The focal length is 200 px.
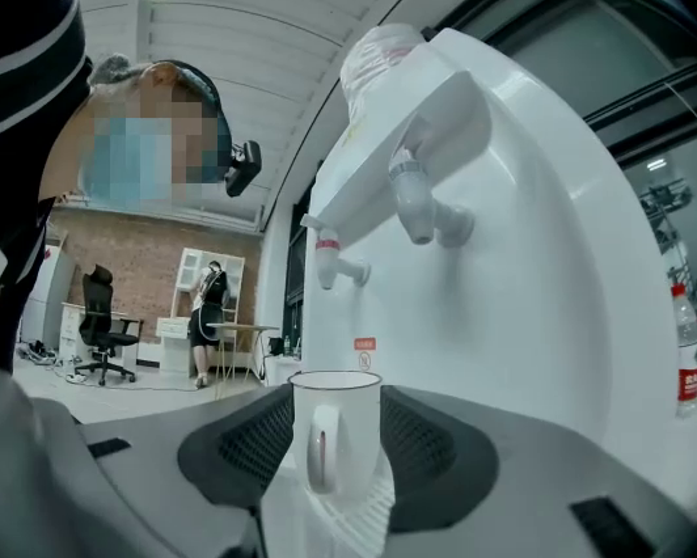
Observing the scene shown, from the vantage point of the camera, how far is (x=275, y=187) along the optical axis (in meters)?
2.946

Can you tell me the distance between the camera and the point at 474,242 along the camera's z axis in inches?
4.53

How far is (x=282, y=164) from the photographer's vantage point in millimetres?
2596

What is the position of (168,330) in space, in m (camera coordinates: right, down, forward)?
(-2.234, 0.637, 1.844)

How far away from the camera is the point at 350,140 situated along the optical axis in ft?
0.721

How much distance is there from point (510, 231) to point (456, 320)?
62 mm

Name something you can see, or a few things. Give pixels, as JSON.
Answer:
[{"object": "cup", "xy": [334, 428]}]

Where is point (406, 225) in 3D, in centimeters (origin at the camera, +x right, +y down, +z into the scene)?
(3.2, -2.9, 10.5)

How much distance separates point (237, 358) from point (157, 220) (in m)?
3.121

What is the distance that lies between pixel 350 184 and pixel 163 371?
129.67 inches

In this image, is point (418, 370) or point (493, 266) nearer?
point (493, 266)

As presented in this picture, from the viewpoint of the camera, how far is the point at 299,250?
2.682 meters

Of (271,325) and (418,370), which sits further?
(271,325)

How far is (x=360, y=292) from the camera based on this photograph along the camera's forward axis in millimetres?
207

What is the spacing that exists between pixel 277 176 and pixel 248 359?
124.30 inches

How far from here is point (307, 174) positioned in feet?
8.341

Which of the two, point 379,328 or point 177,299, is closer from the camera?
point 379,328

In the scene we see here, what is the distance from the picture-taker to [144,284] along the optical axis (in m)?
2.430
